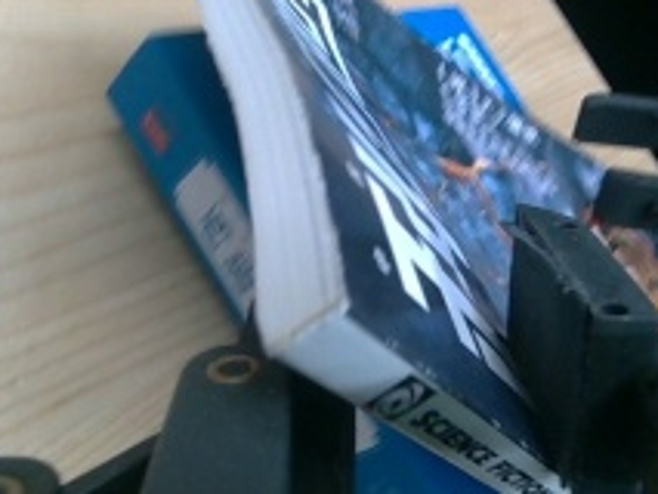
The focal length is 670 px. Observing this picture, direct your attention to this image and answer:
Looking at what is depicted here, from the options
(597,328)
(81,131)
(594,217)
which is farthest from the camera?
(594,217)

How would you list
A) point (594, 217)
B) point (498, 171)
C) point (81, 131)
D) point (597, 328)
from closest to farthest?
point (597, 328)
point (81, 131)
point (498, 171)
point (594, 217)

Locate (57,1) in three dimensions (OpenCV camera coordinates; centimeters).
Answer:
(-8.6, -7.8, 21.6)

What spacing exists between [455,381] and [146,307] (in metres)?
0.129

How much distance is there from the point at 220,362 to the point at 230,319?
129 mm

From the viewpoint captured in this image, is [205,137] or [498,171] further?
[498,171]

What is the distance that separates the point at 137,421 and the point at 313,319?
0.404 ft

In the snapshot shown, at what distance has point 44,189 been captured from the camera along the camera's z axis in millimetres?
187

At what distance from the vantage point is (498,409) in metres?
0.085

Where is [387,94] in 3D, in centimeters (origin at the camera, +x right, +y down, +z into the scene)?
(1.8, -4.7, 20.5)

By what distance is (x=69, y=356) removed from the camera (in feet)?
0.566

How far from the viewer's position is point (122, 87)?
18.6cm

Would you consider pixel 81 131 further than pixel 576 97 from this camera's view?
No

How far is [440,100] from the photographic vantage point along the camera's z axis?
0.228 meters

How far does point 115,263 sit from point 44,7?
0.087 meters

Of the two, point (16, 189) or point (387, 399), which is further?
point (16, 189)

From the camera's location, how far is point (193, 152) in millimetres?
178

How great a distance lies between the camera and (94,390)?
172mm

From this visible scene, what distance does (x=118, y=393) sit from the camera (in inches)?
6.93

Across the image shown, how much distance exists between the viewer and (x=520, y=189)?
9.46 inches

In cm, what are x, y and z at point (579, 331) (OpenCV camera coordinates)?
(3.0, 1.0, 8.0)

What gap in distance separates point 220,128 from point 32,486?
0.417 feet

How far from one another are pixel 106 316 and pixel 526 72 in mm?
334
